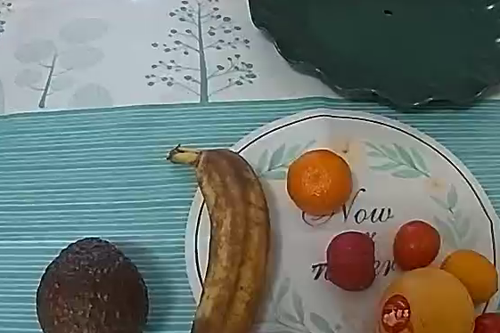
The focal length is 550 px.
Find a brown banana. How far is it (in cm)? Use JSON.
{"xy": [233, 194], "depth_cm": 31.9}
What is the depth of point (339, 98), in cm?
40.2
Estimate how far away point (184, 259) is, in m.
0.33
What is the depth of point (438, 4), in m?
0.45
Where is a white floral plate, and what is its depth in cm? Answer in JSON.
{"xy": [312, 327], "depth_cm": 31.0}
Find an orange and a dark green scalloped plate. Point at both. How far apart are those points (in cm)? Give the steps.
Orange: at (316, 182), depth ~ 32.6 cm
Dark green scalloped plate: at (386, 13), depth ~ 44.5 cm
Gap in the image plane ~ 16.8 cm
Depth gap = 44.5 - 32.6 = 11.9 cm
Straight-line distance = sqrt(gap in the image plane**2 + depth gap**2) = sqrt(16.8**2 + 11.9**2) = 20.6 cm
